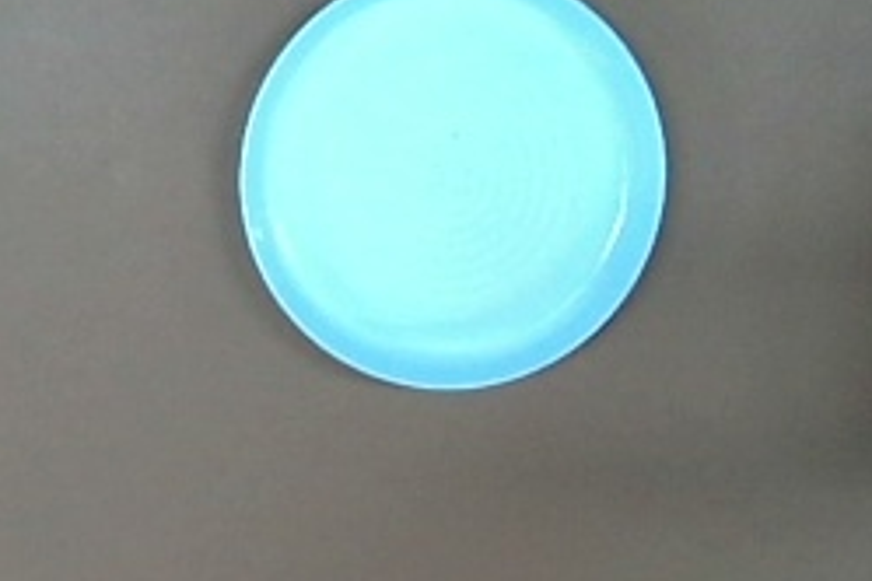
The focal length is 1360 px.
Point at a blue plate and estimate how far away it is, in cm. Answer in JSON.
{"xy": [453, 173], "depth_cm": 60.7}
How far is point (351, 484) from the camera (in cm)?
64.4
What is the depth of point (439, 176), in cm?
60.7
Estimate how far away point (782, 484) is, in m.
0.636
